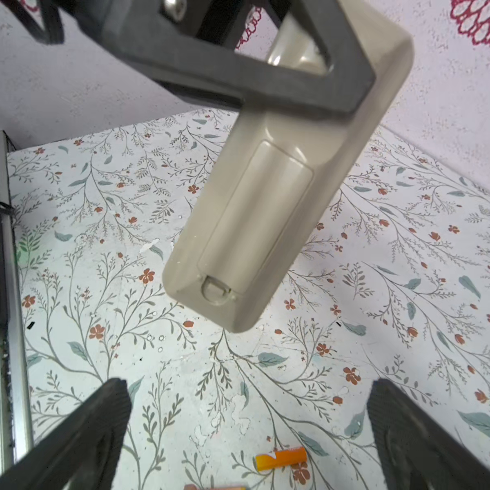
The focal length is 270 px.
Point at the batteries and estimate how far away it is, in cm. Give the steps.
Pixel: (280, 460)
Edge pixels: (254, 465), (306, 454)
Apparent size = √((306 − 254)² + (465 − 454)²) = 53 px
Actual size ≈ 4.5 cm
Distance from the camera = focal length × actual size ÷ apparent size = 270 × 4.5 ÷ 53 = 22.9 cm
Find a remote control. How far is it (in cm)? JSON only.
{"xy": [255, 229], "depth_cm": 10.9}
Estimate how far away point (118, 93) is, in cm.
58.9
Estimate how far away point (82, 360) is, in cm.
27.5
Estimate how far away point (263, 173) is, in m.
0.104
